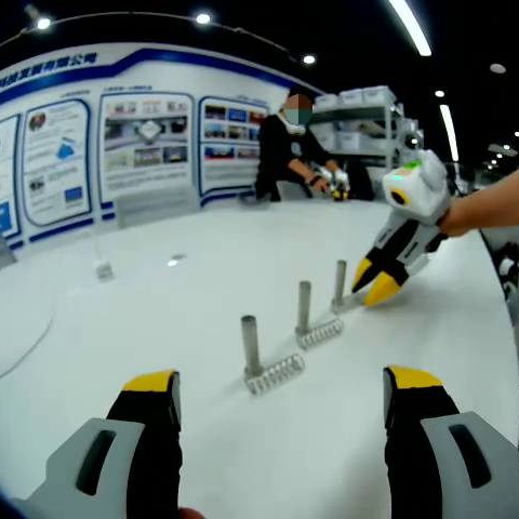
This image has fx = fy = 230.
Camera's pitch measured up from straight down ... 69°
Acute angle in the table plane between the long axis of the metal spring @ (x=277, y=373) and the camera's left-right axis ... 32°
